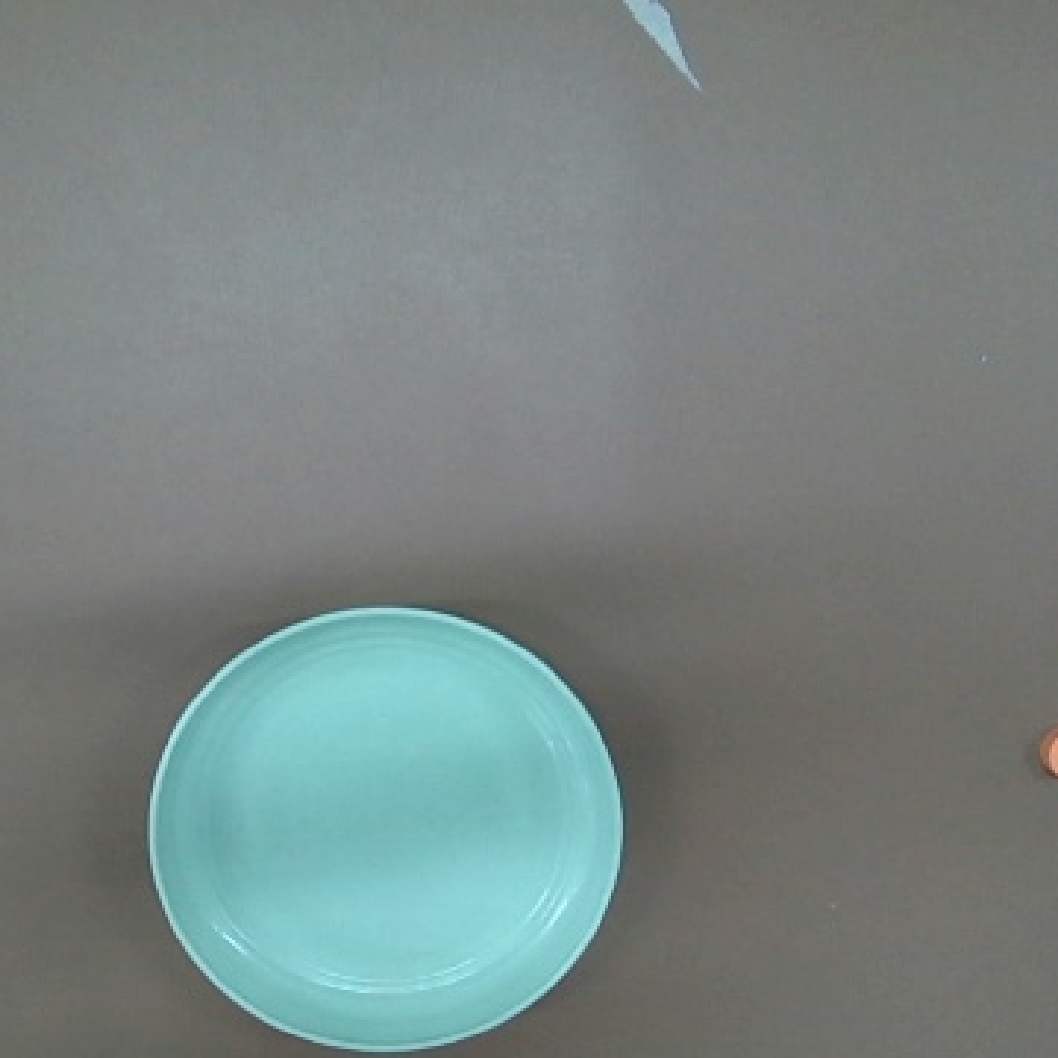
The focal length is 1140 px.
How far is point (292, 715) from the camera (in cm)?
48.2
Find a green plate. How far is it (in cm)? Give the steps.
Location: (386, 830)
Edge pixels: (151, 830), (621, 830)
Apparent span = 621 - 151 = 470 px
Physical span: about 19.6 cm
Distance from the camera = focal length * physical span / apparent span = 1140 * 19.6 / 470 = 47.5 cm
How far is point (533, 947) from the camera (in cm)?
49.7
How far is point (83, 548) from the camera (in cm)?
46.8
